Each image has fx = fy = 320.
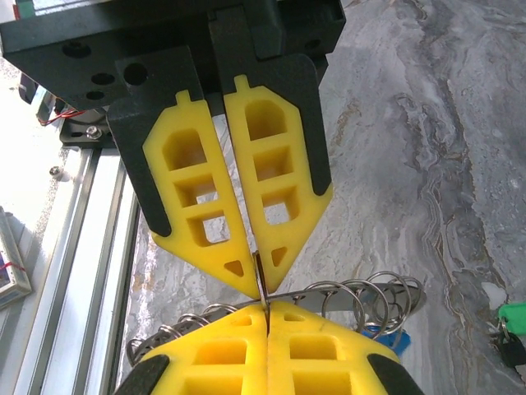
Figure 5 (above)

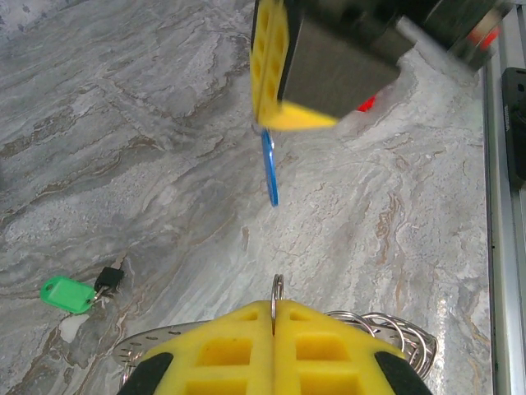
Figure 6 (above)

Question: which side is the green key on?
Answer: left

